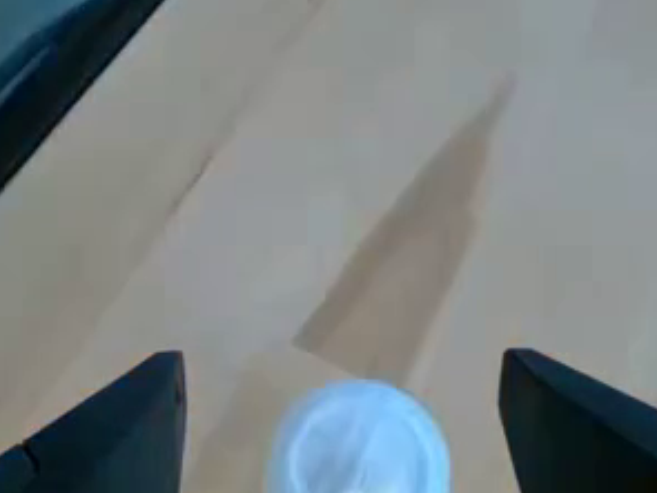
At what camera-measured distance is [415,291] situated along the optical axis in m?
0.205

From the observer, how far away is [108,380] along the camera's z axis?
187mm

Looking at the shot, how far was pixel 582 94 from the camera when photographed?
0.244 m

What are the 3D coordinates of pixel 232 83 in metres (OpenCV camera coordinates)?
(-0.032, -0.054, 0.238)

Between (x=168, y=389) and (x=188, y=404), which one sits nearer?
(x=168, y=389)

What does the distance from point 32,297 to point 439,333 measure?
0.114 m

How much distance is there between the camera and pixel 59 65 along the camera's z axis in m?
0.238

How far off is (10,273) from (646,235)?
18.6 cm

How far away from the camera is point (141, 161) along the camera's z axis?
22.1 centimetres

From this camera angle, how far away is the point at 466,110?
23.8 centimetres

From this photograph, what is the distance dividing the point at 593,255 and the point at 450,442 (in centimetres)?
7.2

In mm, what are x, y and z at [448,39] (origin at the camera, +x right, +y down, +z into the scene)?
(41, -71, 253)

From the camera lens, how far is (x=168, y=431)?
90 mm

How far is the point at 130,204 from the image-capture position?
0.701ft

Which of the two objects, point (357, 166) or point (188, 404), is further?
point (357, 166)

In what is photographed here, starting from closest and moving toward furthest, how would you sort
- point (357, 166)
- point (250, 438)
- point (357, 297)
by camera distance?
point (250, 438)
point (357, 297)
point (357, 166)

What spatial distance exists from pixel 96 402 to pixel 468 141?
6.77 inches
